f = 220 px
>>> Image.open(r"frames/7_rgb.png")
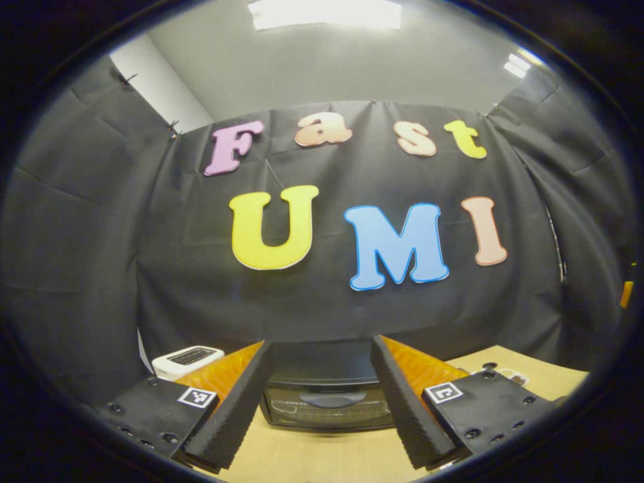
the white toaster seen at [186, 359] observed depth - 0.428 metres
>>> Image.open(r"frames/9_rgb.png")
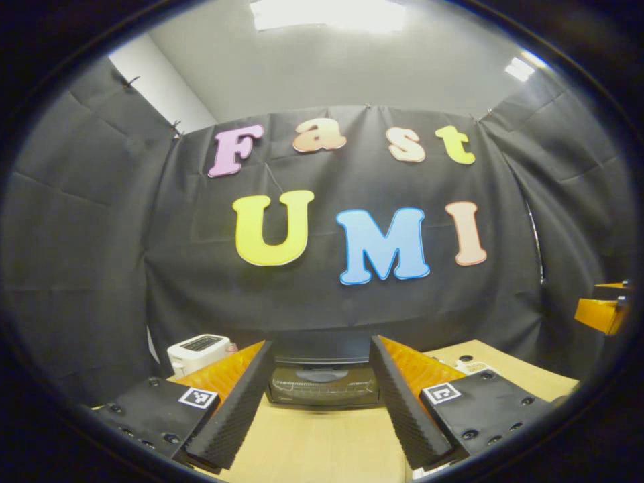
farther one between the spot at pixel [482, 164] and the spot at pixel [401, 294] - the spot at pixel [482, 164]
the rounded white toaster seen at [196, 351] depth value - 0.486 metres
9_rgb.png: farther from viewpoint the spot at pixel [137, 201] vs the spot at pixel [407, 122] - the spot at pixel [407, 122]
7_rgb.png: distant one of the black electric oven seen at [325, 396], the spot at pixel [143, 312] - the spot at pixel [143, 312]
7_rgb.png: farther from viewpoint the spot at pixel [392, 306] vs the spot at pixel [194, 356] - the spot at pixel [392, 306]
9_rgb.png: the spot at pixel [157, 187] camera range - 0.924 metres
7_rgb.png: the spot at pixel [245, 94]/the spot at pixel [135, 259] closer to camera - the spot at pixel [135, 259]
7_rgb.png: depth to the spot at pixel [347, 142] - 0.914 metres
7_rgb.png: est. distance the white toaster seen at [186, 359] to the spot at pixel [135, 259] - 0.605 metres
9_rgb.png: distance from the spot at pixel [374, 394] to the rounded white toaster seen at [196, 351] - 0.524 metres
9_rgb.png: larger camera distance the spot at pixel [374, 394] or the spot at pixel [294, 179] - the spot at pixel [294, 179]
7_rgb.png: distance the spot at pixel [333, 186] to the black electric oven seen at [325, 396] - 0.778 metres
